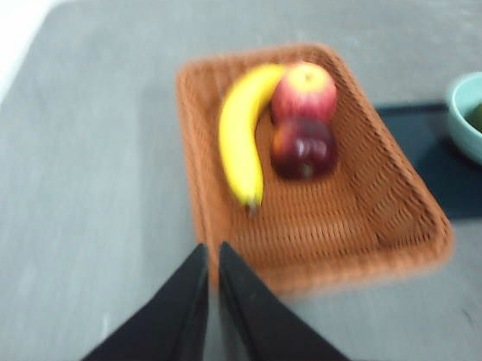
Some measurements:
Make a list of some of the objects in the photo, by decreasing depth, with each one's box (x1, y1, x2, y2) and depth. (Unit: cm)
yellow banana: [219, 64, 285, 209], 43.2 cm
red apple: [271, 62, 337, 124], 40.0 cm
red apple: [271, 117, 338, 179], 36.6 cm
brown wicker tray: [177, 44, 453, 293], 36.2 cm

